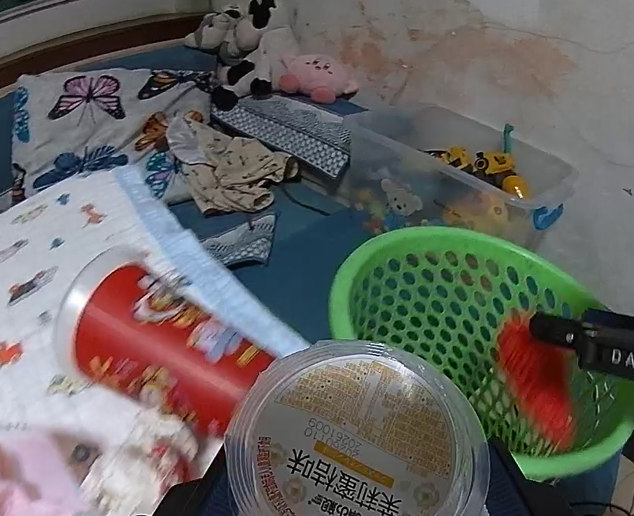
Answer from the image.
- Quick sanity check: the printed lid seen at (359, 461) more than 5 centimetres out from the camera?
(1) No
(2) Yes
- 2
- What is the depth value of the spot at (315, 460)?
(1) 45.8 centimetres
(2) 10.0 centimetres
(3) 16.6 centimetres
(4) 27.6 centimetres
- 2
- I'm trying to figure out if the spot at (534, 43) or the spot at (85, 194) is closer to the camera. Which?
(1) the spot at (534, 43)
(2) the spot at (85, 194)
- 2
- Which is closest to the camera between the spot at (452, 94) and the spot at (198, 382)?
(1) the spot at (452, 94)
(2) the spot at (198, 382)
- 2
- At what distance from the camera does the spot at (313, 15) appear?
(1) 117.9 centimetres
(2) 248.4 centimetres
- 1
